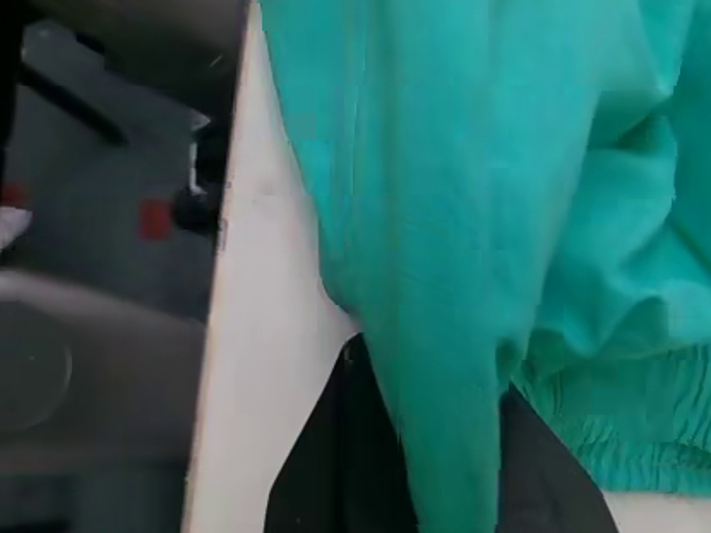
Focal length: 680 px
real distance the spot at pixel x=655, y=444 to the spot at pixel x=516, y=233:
0.071 meters.
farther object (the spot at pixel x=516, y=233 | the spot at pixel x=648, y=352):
The spot at pixel x=648, y=352.
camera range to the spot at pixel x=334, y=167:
0.110 meters.
